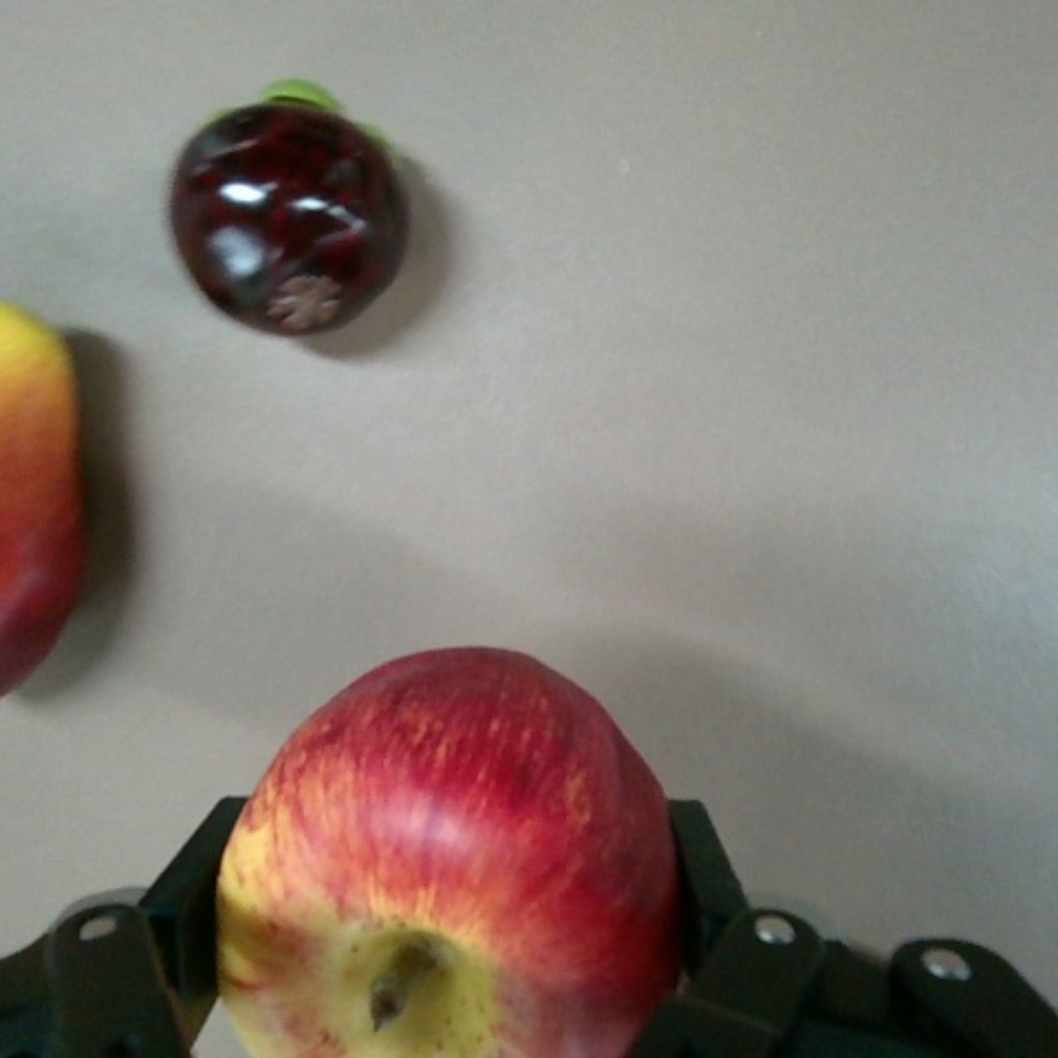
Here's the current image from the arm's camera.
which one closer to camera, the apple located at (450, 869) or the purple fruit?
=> the apple
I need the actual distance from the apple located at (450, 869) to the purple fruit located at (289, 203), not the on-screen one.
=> about 16.2 centimeters
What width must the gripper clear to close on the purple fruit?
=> about 5.8 centimeters
